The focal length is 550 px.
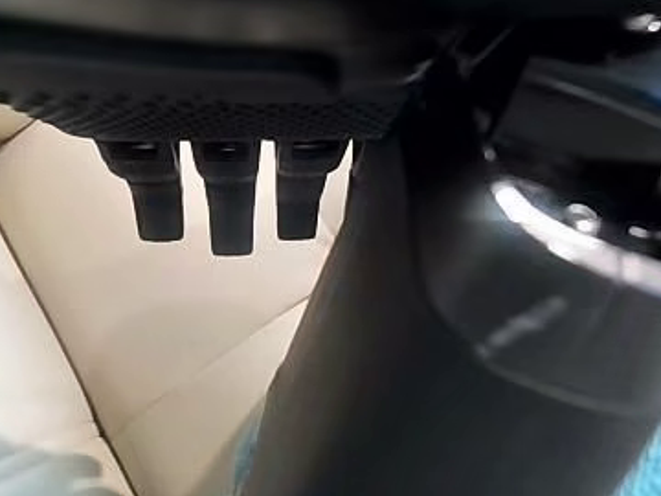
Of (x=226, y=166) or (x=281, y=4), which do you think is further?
(x=226, y=166)

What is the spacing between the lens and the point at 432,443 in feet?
0.25

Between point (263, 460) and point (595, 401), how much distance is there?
0.06 metres

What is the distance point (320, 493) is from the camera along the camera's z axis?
87mm

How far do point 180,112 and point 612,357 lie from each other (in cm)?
6.1

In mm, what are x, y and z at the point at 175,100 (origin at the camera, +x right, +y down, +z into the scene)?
(-20, -19, 70)

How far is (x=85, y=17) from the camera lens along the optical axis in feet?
0.17

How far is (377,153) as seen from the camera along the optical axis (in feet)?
0.25

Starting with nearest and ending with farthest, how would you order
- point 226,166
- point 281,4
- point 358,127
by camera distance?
1. point 281,4
2. point 358,127
3. point 226,166

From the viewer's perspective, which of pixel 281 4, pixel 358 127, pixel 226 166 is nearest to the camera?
pixel 281 4

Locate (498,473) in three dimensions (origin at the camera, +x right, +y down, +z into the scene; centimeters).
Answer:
(2.0, 2.8, 7.4)

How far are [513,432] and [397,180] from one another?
3.3 cm

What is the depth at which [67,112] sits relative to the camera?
71 millimetres

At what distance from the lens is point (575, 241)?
64 millimetres

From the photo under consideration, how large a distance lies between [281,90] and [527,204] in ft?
0.10

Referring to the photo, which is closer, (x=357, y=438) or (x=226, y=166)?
(x=357, y=438)

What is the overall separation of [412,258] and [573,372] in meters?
0.02

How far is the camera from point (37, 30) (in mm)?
54

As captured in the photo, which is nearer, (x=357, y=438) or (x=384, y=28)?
(x=384, y=28)

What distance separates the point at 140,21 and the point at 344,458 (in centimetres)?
6.4

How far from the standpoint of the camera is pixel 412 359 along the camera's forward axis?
0.237ft

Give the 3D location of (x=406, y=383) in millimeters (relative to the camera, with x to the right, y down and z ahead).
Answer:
(9, 17, 74)

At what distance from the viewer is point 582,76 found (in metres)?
0.06
